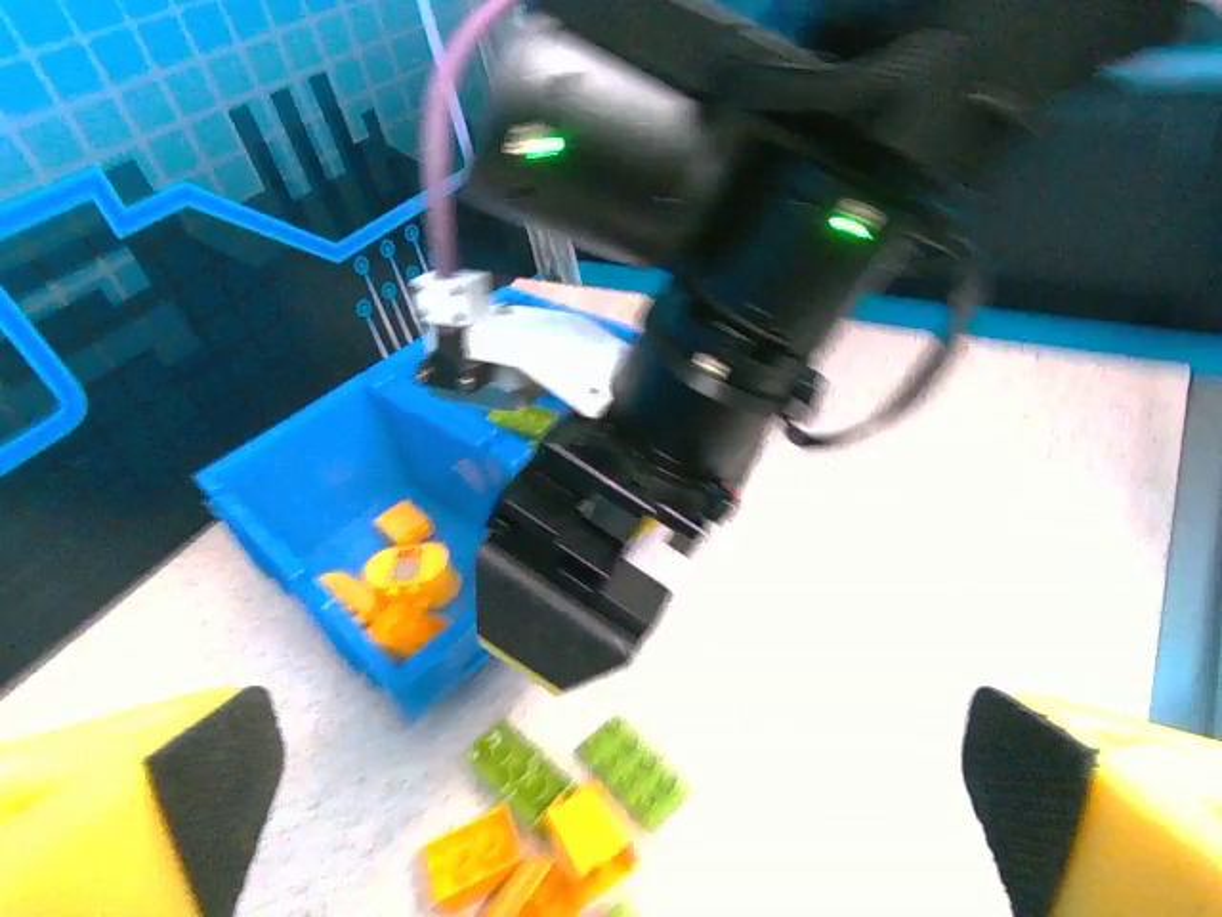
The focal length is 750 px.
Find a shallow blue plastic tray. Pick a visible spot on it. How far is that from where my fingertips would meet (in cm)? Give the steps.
Where the fingertips would meet: pixel (621, 730), depth: about 9.3 cm
Shallow blue plastic tray: pixel (298, 495), depth: about 58.7 cm
Forward = object depth - fingertip depth = 58.7 - 9.3 = 49.4 cm
Right of the fingertips: about -24.9 cm
Down from the fingertips: about -0.4 cm
Distance = sqrt(forward^2 + right^2 + down^2) = sqrt(49.4^2 + (-24.9)^2 + (-0.4)^2) = 55.3 cm
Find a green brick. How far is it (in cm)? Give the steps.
Pixel: (631, 768)
Edge pixels: (594, 735), (672, 813)
Apparent span = sqrt((672 - 594)^2 + (813 - 735)^2) = 110 px
Real span: about 6.3 cm
Distance from the camera = focal length * real span / apparent span = 750 * 6.3 / 110 = 43.0 cm
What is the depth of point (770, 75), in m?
0.17
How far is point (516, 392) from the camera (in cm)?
27.3
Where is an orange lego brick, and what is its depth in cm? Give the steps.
Pixel: (468, 860)
Edge pixels: (428, 885), (518, 838)
Apparent span = sqrt((518 - 428)^2 + (885 - 838)^2) = 102 px
Real span: about 5.0 cm
Distance from the camera = focal length * real span / apparent span = 750 * 5.0 / 102 = 36.8 cm
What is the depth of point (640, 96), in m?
0.18
